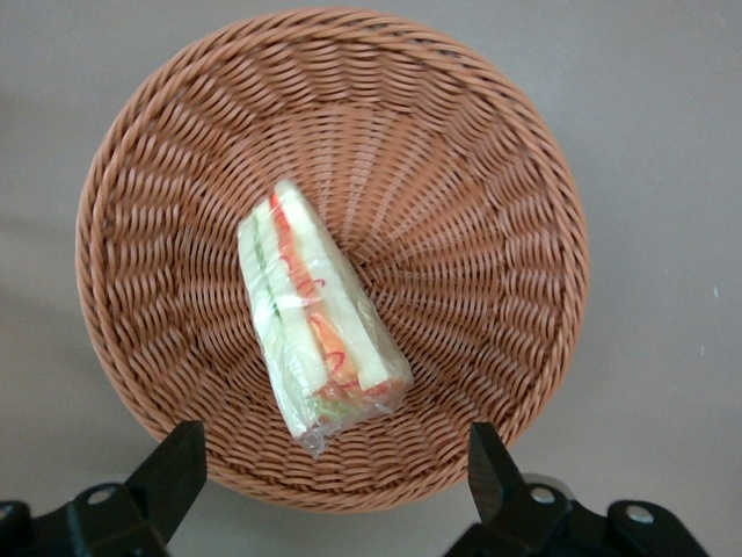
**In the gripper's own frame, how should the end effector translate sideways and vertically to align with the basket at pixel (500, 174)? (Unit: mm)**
To center the basket at pixel (500, 174) on the tool axis, the gripper moves 88mm right and 99mm up.

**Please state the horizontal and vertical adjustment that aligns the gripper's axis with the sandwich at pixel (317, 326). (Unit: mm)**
It's 14mm left and 26mm up in the gripper's frame.

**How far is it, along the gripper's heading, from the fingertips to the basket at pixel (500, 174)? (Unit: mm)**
122mm ahead.

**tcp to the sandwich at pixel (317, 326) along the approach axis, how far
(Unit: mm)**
Close to 46mm.

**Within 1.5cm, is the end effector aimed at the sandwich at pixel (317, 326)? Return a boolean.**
False

